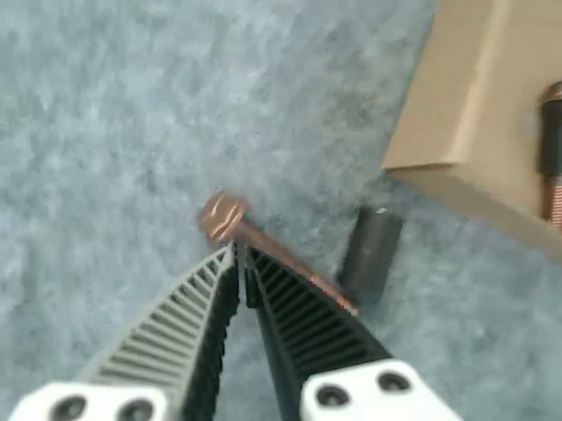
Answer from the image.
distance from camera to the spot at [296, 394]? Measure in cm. 7.7 centimeters
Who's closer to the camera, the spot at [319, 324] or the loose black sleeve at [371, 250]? the spot at [319, 324]
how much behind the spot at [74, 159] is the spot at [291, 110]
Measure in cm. 2.2 centimeters
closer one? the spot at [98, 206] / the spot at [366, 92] the spot at [98, 206]
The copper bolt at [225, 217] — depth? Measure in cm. 13.3 centimeters
